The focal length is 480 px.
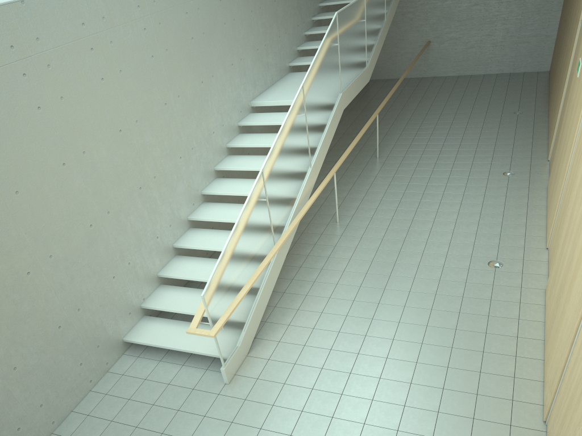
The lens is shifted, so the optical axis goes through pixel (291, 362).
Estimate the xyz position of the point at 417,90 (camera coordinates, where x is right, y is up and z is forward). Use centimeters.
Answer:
(329, 708, 1256)

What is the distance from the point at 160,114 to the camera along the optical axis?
19.5 feet

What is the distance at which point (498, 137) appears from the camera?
9524 millimetres

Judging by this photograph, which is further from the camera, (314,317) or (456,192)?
(456,192)

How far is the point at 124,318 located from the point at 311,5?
7843 millimetres

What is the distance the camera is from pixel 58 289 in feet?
16.1

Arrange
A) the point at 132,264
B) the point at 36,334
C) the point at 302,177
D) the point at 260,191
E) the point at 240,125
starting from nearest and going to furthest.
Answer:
the point at 36,334, the point at 260,191, the point at 132,264, the point at 302,177, the point at 240,125

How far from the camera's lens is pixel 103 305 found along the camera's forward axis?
5.53 m

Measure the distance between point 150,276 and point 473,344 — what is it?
403 centimetres

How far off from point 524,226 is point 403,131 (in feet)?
15.5

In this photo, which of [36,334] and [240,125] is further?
[240,125]

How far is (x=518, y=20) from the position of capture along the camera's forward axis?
1187cm

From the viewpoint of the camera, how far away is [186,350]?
5603mm

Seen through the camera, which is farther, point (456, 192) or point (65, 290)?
point (456, 192)

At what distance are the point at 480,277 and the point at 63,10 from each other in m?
5.32

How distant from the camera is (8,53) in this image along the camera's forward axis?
4.06m

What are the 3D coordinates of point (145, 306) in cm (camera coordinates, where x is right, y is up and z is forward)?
(-185, 70, 611)

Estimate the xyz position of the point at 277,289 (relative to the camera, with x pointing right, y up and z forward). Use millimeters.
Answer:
(-190, 990, 6583)

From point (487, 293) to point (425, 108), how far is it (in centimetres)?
760

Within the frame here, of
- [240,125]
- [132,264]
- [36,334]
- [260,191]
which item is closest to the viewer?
[36,334]

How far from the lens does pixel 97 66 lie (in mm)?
4938

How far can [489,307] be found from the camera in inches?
225

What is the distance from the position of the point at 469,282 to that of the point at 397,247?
1281 mm
